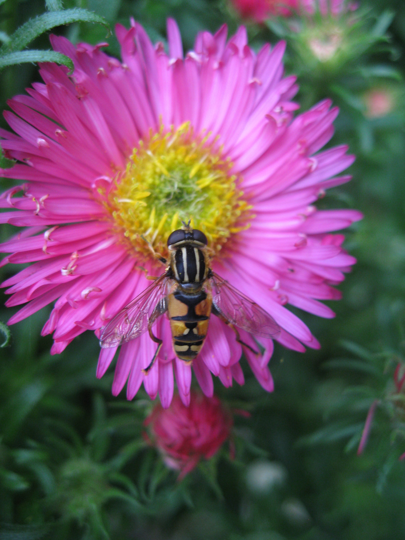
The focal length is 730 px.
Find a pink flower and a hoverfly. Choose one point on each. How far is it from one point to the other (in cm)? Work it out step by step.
Pink flower: at (189, 430), depth: about 7.5 cm
Hoverfly: at (187, 302), depth: about 6.8 cm
Gap in the image plane: about 1.3 cm
Depth gap = 7.5 - 6.8 = 0.7 cm
Total distance = sqrt(gap in the image plane^2 + depth gap^2) = sqrt(1.3^2 + 0.7^2) = 1.5 cm
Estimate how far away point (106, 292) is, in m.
0.069
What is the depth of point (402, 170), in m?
0.108
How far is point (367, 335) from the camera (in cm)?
10.6
